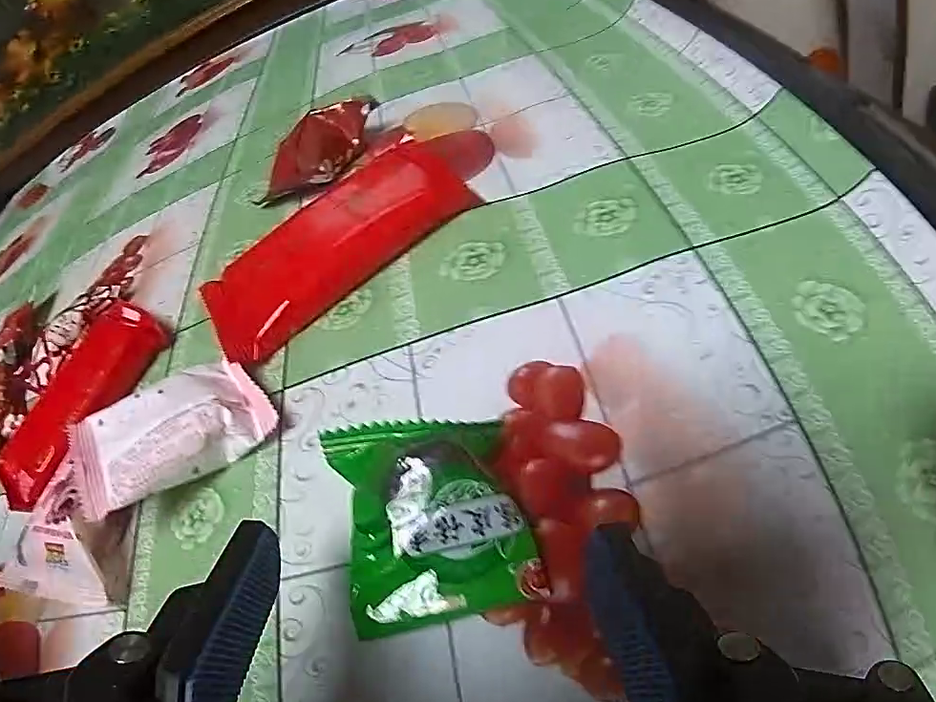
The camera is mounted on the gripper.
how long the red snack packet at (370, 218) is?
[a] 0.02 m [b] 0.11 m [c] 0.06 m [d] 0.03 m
b

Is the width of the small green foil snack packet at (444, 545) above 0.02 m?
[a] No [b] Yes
b

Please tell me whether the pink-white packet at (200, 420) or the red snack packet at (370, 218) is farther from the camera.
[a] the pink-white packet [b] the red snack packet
b

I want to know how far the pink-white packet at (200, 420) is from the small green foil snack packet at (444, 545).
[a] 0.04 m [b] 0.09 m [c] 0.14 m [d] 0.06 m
b

